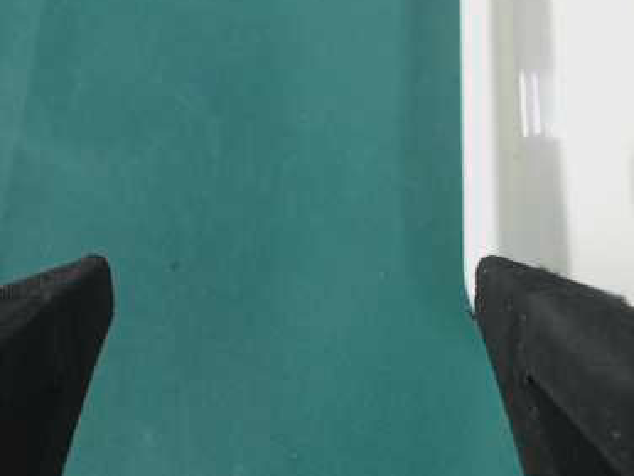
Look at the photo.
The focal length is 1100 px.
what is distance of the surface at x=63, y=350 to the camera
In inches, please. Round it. approx. 5in
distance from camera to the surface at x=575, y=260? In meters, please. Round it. approx. 0.35m
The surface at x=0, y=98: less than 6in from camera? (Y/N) N
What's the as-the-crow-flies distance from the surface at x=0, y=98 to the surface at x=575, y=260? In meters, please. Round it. approx. 0.20m
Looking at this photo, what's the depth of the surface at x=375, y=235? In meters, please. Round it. approx. 0.35m
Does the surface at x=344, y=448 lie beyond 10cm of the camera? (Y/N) Y
